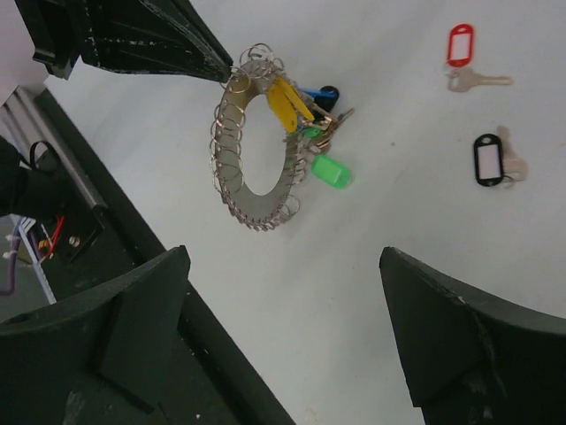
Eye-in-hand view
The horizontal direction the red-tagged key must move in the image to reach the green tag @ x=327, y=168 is left.
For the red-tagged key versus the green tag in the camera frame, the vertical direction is up.
